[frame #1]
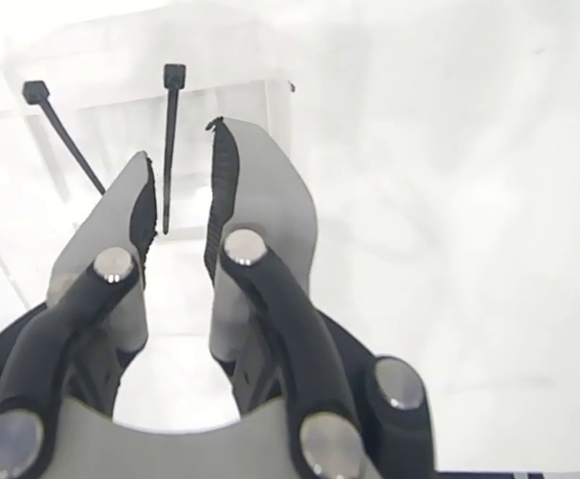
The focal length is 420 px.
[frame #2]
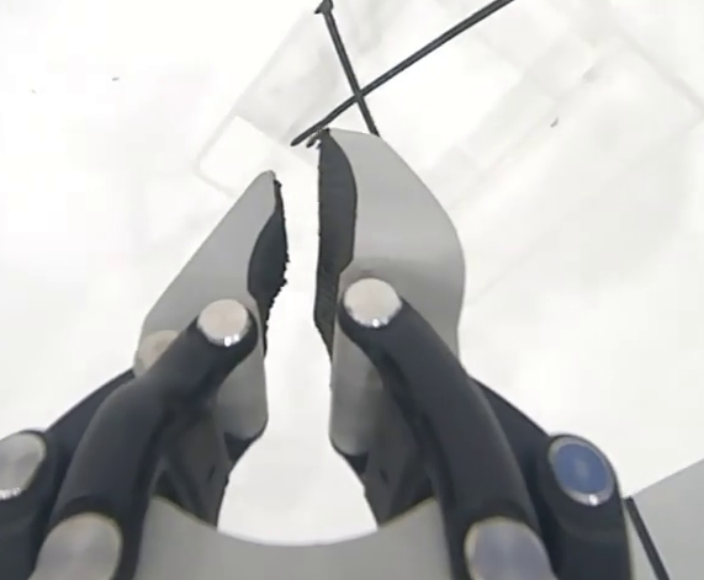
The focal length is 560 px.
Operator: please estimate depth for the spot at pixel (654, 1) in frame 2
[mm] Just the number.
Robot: 145
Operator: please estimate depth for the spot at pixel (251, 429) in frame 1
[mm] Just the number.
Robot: 69
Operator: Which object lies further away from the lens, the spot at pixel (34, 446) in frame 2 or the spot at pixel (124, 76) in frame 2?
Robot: spot at pixel (124, 76) in frame 2
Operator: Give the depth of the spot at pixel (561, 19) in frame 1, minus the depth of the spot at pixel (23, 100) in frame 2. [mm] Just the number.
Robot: -48
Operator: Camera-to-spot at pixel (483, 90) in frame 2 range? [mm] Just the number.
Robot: 165
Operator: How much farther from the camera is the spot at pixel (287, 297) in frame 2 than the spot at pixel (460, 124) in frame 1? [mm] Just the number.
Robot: 83
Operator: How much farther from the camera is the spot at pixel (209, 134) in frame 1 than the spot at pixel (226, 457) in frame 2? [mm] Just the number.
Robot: 46
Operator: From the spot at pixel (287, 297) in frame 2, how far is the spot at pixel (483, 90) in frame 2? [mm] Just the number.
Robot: 112
